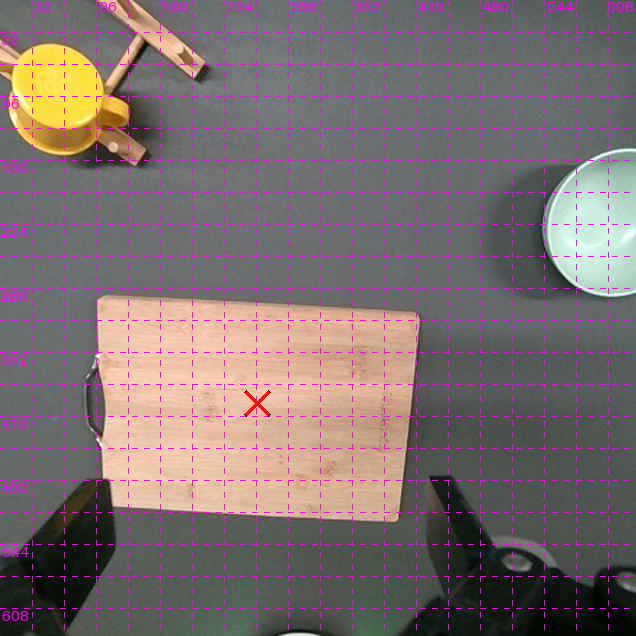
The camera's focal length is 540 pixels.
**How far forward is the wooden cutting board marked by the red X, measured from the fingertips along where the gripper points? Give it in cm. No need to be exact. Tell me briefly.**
40 centimetres ahead.

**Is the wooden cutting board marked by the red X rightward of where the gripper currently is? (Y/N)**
N

